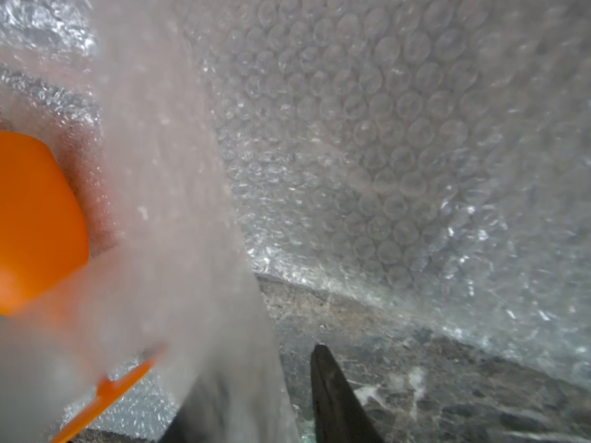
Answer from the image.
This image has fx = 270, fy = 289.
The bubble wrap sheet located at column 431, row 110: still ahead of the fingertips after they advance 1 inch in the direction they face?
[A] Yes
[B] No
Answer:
A
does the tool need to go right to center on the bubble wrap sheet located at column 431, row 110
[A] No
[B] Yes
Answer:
B
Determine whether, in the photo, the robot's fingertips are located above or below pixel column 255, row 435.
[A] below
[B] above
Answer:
B
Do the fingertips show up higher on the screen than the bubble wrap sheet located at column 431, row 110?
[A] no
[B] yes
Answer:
A
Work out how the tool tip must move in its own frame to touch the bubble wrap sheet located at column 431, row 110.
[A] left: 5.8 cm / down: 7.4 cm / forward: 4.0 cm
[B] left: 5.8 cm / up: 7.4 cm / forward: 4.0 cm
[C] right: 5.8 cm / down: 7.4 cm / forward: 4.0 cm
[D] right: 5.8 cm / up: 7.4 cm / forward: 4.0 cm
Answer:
D
